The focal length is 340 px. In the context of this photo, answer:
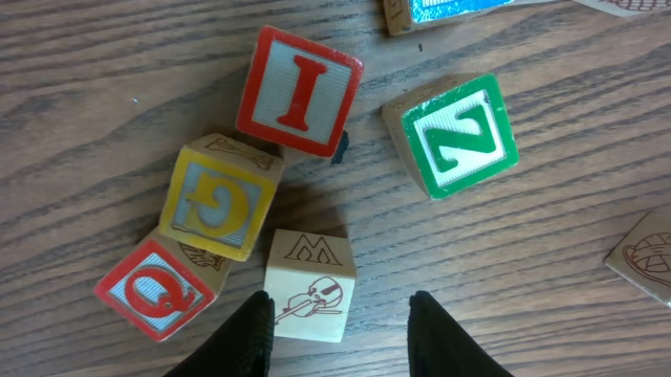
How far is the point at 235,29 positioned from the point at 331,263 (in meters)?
0.087

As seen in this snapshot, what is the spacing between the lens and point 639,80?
129mm

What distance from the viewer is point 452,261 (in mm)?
149

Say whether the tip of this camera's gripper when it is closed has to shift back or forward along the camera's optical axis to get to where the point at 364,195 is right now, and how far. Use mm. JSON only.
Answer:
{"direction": "forward", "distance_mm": 42}

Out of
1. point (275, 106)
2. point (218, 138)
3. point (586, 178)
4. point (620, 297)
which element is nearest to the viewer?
point (275, 106)

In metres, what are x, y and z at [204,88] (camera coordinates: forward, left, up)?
(0.121, 0.047, 0.036)

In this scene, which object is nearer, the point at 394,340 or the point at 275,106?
the point at 275,106

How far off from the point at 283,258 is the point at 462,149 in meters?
0.068

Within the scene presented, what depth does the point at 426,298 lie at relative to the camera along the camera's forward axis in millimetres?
87

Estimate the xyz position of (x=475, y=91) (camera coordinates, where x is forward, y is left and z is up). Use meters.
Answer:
(0.097, -0.040, 0.028)

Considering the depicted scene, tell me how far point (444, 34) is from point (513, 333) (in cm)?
14.0

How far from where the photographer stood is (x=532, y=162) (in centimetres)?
13.7

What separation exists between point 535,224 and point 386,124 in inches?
3.14

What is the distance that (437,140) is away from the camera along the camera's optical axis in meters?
0.101

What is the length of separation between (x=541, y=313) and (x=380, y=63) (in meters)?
0.138

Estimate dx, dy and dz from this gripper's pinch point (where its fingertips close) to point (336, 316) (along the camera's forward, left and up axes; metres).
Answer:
(0.023, -0.001, -0.011)

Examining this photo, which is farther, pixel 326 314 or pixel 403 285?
pixel 403 285

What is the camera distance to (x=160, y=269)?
109 millimetres

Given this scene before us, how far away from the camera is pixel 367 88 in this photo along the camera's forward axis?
0.409 ft

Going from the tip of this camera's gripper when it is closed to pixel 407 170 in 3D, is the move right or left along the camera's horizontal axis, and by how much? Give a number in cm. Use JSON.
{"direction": "right", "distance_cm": 2.8}

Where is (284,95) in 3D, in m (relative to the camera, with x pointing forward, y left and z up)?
(0.095, 0.014, 0.026)

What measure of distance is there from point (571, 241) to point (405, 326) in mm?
83

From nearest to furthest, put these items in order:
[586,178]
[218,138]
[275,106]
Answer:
[275,106], [218,138], [586,178]

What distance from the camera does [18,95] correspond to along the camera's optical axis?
4.67 inches

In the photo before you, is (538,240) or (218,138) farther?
(538,240)

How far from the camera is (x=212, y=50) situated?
118 millimetres

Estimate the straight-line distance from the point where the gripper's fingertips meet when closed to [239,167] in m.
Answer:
0.049
